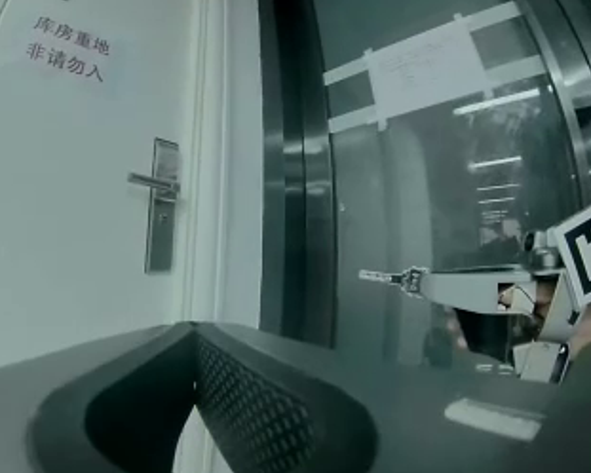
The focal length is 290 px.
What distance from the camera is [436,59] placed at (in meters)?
0.74

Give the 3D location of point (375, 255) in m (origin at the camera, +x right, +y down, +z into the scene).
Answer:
(0.218, 0.053, 0.826)

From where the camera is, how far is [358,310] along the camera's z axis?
0.84 metres

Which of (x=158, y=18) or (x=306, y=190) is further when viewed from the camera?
(x=306, y=190)

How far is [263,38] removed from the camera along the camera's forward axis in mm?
914

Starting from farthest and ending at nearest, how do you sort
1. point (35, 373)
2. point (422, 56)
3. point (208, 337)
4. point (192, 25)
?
point (422, 56), point (192, 25), point (208, 337), point (35, 373)

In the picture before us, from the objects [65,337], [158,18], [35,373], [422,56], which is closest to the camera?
[35,373]

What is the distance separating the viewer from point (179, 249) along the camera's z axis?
2.152 feet

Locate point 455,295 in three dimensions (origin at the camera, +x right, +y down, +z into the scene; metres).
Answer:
(0.150, 0.057, 0.275)

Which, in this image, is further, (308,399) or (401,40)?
(401,40)

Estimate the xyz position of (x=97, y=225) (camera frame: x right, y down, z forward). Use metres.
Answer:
(-0.399, -0.011, 0.495)

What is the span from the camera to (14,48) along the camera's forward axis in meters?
0.30

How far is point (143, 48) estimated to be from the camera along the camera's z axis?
55.8cm

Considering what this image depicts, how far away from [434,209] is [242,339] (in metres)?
0.77

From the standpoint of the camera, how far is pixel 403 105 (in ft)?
2.60

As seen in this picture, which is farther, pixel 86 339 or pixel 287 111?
pixel 287 111

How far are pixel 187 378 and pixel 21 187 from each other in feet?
1.77

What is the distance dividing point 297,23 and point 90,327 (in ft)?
3.97

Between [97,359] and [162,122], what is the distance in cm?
68.8

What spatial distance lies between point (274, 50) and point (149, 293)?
89.6 cm

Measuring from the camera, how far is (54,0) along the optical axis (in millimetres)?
349

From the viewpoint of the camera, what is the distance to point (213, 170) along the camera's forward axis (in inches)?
27.73

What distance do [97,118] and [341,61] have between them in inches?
30.94
